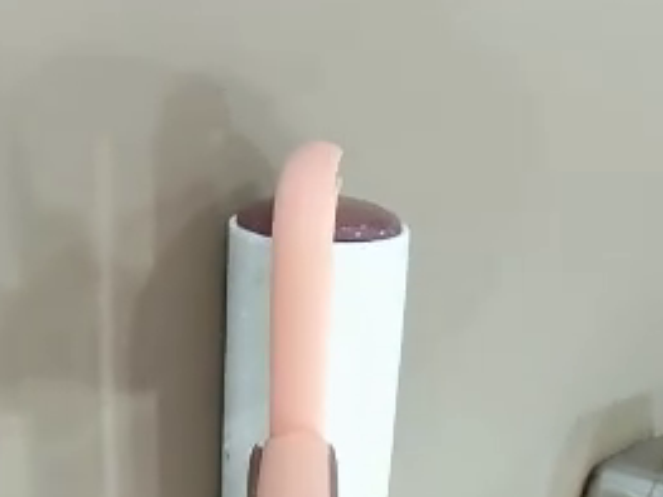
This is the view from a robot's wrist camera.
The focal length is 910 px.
Question: How far is the spot at [530, 150] away from the spot at [588, 379]? Give it in centimetres. Round it. Number only.
Answer: 17

Question: Tell me the distance from the viewpoint to the spot at [576, 81]. Give it in centimetres. Round it. Number only.
Answer: 40

Question: I'm trying to figure out if the spot at [160, 488] or the spot at [548, 3] is closer to the camera. Which?
Answer: spot at [160, 488]

Question: So how far away from us is the spot at [576, 422] in this picture? Give it in centimetres. Round it. Number only.
Answer: 49

Question: How far is the spot at [576, 422] to the spot at [548, 3]? Give it in centimetres. Round it. Number only.
Answer: 23

Question: What's the distance from my viewpoint to the spot at [588, 379]? Give it in centimetres. Round it. Number only.
Answer: 49

